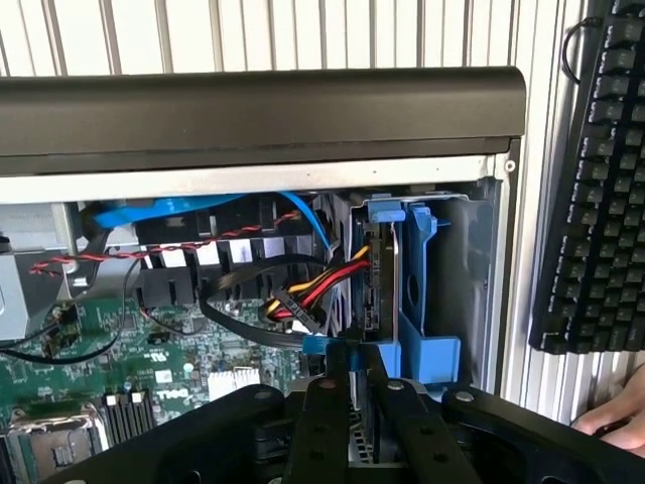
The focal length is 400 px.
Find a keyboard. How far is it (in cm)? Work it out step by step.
Pixel: (594, 182)
Edge pixels: (587, 28), (587, 353)
Size in pixels = 353 - 28 = 325 px
Actual size ~ 28.7 cm
Depth = focal length * actual size / size in pixels = 400 * 28.7 / 325 = 35.3 cm
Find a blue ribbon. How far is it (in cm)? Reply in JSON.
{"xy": [169, 209], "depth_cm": 17.4}
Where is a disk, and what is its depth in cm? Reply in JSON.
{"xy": [376, 282], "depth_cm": 20.2}
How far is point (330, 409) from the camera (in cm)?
9.3
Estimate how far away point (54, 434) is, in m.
0.34
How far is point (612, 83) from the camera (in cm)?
30.9
